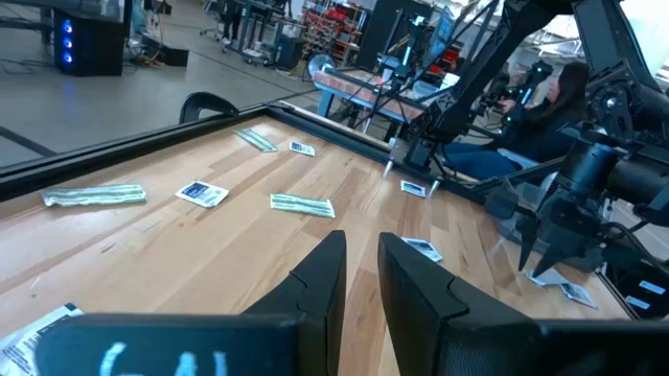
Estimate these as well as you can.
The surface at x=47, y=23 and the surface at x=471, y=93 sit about 441.5 cm from each other.
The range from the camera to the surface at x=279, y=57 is 442.8 cm.
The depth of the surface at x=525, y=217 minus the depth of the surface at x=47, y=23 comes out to -288.0 cm.
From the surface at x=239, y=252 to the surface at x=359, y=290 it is 13.1 cm.
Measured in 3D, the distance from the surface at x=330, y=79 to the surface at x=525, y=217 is 81.1 cm.
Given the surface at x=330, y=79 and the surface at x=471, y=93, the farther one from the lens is the surface at x=330, y=79.
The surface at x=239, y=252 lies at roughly 35.0 cm from the camera.
